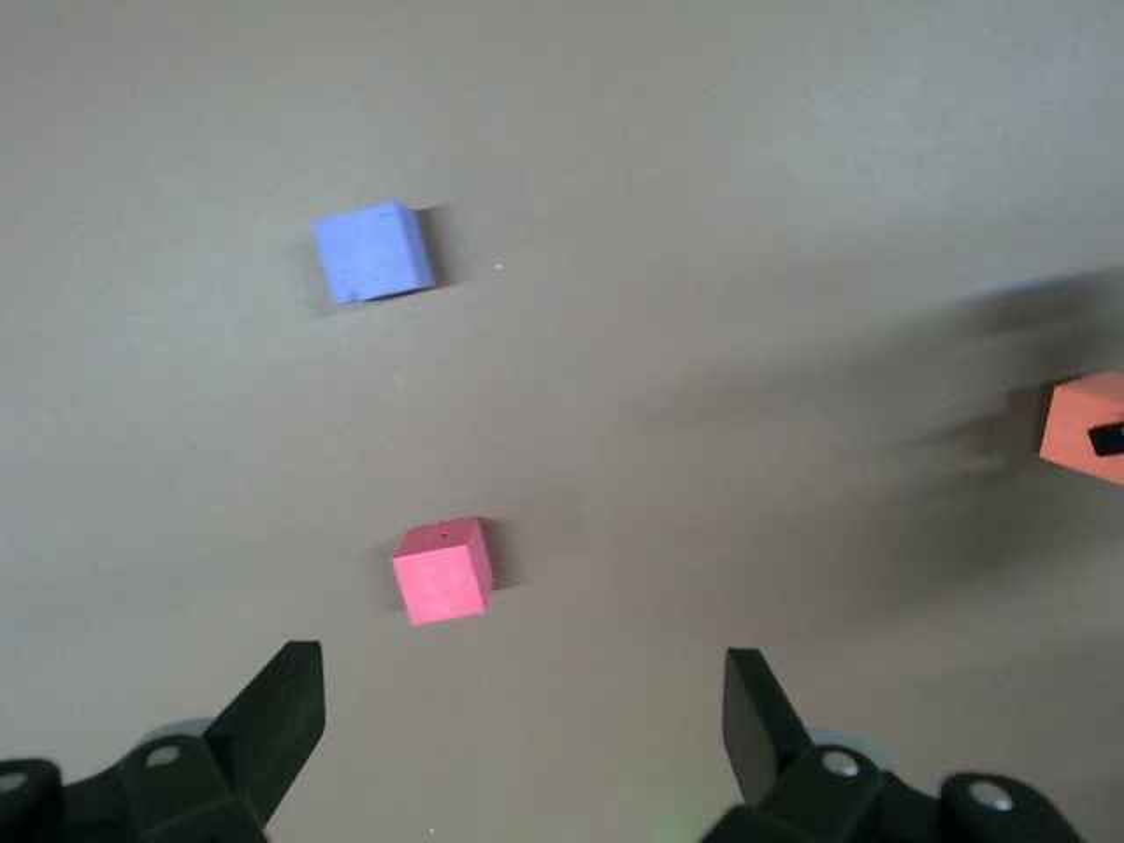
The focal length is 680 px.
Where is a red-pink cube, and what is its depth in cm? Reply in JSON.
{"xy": [439, 571], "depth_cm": 52.5}
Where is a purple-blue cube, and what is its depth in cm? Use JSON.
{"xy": [373, 252], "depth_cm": 46.9}
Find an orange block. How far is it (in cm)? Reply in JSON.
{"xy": [1073, 429], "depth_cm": 50.6}
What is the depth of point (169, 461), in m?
0.56
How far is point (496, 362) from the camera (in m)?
0.55
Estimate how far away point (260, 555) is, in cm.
58.5
